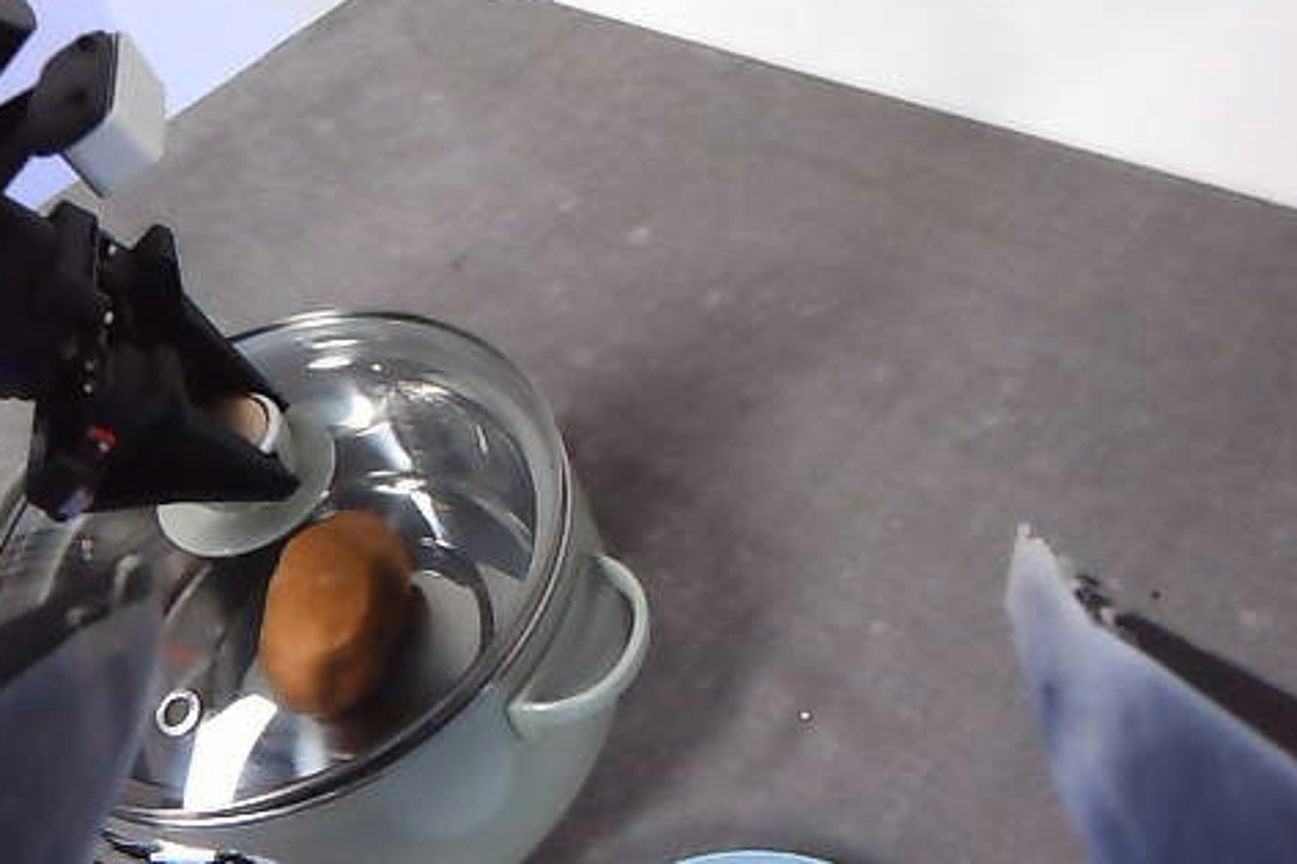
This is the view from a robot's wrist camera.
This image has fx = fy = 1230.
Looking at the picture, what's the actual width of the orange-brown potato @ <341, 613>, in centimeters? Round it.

7 centimeters.

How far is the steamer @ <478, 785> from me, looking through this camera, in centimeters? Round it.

46 centimeters.

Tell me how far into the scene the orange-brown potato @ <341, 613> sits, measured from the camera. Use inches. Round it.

20 inches.

